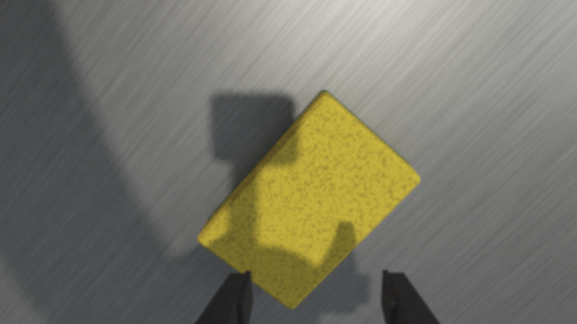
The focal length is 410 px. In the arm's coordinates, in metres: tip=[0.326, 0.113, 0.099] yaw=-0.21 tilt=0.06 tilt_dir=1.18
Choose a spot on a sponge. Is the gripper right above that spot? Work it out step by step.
Sponge: at (308, 201)
Going straight down, the gripper lands at: (315, 195)
Error right in the image: about -0.003 m
Error up in the image: about -0.004 m
Image right, in the arm's axes = (cos(yaw), sin(yaw)) = (cos(-0.21), sin(-0.21)) = (0.978, -0.208)
Image up, in the arm's axes = (-sin(yaw), cos(yaw)) = (0.208, 0.978)
Move = error right * image right + error up * image up = -0.003 * (0.978, -0.208) + (-0.004) * (0.208, 0.978) = (-0.004, -0.003) m
New position = tip + move = (0.326, 0.113) + (-0.004, -0.003) = (0.322, 0.110) m
Length of the move = sqrt((-0.004)^2 + (-0.003)^2) = 0.005 m
Lined up (within 0.02 m)? 0.005 < 0.02, so yes
